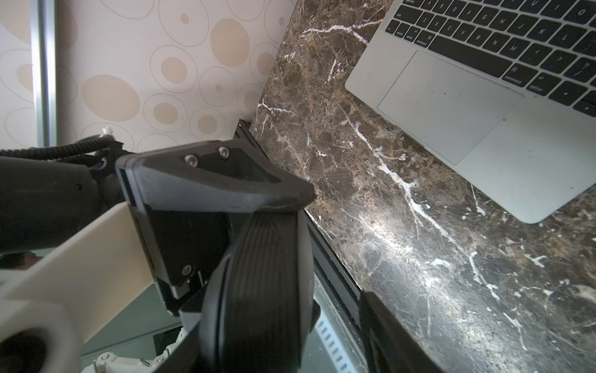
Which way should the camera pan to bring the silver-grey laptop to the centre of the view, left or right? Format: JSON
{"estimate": "right"}

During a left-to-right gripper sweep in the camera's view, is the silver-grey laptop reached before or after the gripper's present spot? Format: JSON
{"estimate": "after"}

